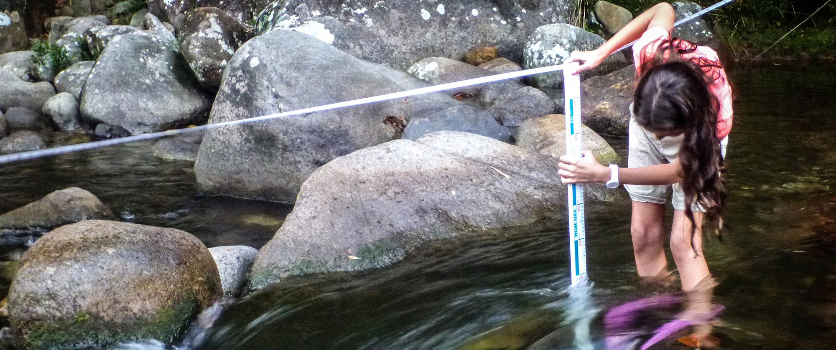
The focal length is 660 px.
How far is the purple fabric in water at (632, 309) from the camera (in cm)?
281.8
